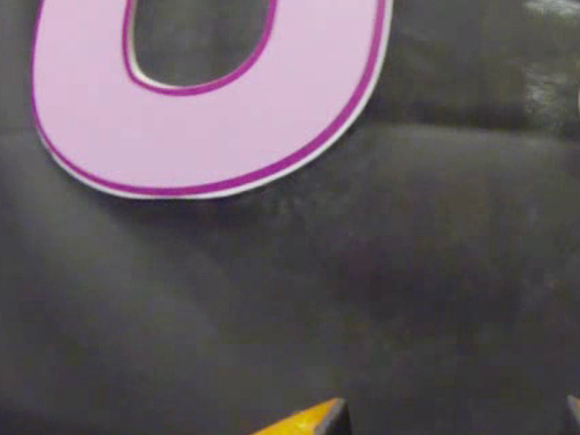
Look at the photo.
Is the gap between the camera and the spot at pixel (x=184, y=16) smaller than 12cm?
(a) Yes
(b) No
(b)
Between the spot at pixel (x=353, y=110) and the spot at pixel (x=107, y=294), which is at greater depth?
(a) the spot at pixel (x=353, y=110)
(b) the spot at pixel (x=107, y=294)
(b)
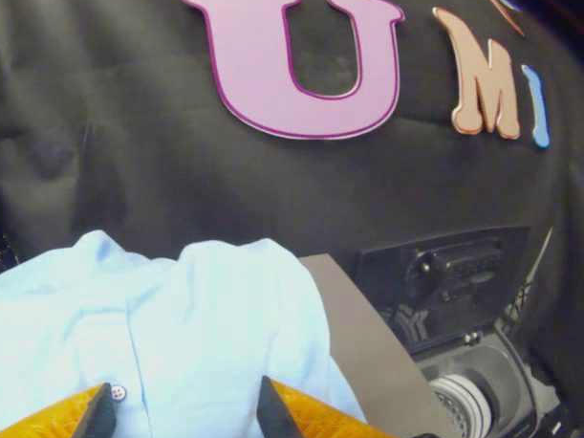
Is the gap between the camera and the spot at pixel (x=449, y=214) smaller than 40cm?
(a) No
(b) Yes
(a)
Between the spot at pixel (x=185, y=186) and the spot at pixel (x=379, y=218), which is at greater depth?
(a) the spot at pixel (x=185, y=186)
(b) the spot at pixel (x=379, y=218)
(b)
